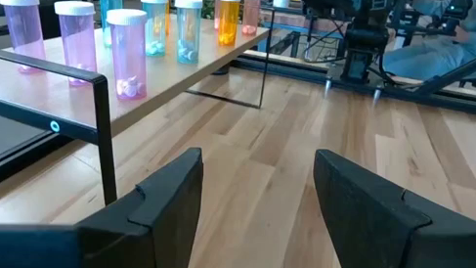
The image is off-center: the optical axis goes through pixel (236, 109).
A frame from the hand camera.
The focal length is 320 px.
Input: Locate the pink bottle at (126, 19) in 3D relative to the camera. Output x, y, z in meters, where the axes are x right, y down, z forward.
Output: -0.072, -0.059, 0.208
